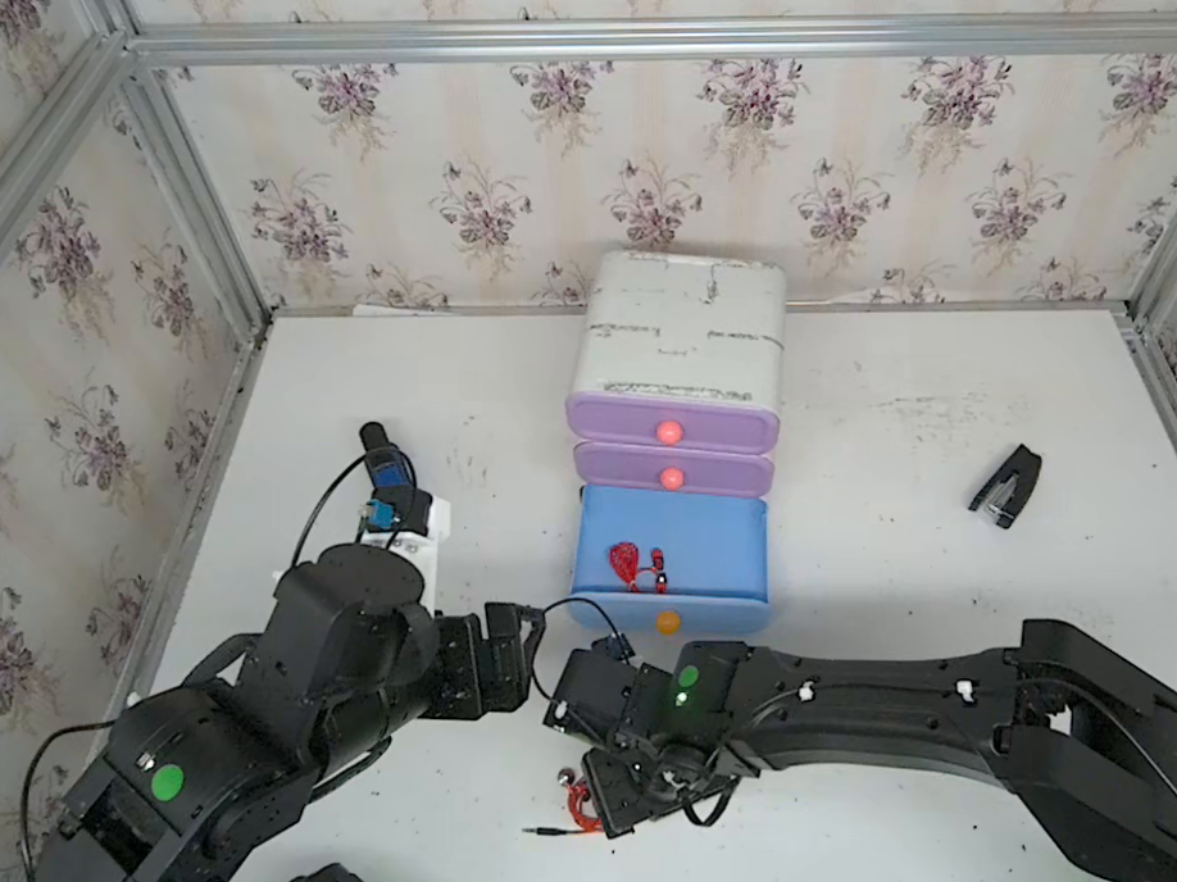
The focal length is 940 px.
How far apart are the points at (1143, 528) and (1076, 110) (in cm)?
47.7
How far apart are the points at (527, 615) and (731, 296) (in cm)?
42.1
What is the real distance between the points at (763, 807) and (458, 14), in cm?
83.2
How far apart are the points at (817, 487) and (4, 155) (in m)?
0.839
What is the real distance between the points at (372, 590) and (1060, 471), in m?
0.847
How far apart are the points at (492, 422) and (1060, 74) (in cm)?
75.3
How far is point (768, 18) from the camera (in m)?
0.979
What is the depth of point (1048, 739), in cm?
45.5
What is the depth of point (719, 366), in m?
0.890
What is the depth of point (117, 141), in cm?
98.7
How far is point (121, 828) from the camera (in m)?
0.419
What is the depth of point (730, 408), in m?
0.846
